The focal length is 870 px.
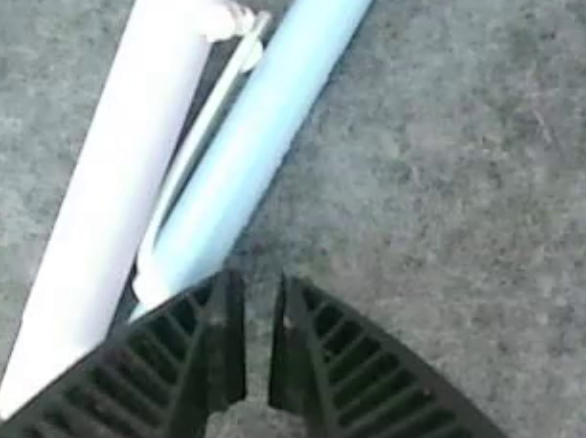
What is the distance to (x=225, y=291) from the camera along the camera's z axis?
0.115 metres

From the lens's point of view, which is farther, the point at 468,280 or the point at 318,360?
the point at 468,280

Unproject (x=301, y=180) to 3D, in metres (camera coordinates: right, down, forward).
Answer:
(0.001, -0.006, 0.136)

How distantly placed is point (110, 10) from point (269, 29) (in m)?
0.025

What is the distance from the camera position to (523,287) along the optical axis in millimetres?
142

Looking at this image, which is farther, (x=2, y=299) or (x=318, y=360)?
(x=2, y=299)

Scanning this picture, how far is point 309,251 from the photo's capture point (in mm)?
137

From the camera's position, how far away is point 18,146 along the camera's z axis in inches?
5.17

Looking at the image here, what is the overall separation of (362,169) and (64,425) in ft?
0.205

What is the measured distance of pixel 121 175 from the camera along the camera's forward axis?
12.0 centimetres

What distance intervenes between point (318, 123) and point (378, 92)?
11 mm

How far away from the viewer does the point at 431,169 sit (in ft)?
0.457

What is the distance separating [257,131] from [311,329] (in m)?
0.032

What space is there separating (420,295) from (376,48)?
0.131 feet

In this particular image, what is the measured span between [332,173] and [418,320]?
2.7 centimetres

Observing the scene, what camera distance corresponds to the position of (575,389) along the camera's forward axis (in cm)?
14.3

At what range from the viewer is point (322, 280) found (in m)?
0.137

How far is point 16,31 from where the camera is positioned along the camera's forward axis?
0.131m

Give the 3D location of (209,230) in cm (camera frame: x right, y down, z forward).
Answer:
(-1.2, 0.2, 12.6)

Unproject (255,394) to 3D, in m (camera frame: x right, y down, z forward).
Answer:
(-0.006, 0.027, 0.134)

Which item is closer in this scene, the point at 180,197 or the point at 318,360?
the point at 318,360
